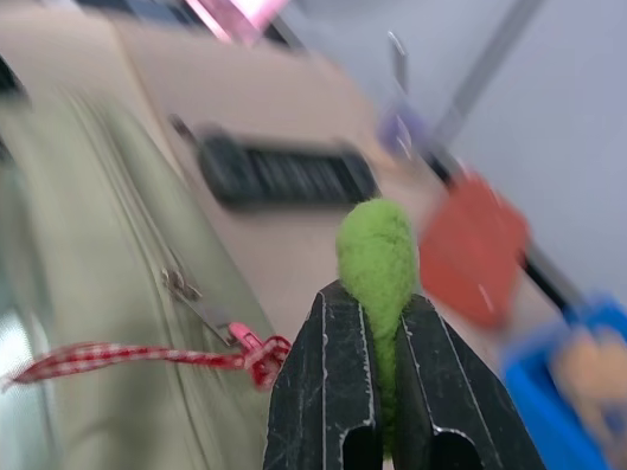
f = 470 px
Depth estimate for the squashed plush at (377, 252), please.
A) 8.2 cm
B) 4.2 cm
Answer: A
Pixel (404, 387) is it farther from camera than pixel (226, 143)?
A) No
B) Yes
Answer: A
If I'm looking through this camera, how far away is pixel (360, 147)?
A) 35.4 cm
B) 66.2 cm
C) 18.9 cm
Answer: B
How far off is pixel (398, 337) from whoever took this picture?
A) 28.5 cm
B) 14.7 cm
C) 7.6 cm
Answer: C
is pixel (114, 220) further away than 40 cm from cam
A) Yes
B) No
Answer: B
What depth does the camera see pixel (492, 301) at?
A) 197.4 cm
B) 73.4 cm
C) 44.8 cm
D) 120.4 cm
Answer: C
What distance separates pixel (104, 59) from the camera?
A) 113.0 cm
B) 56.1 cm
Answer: B
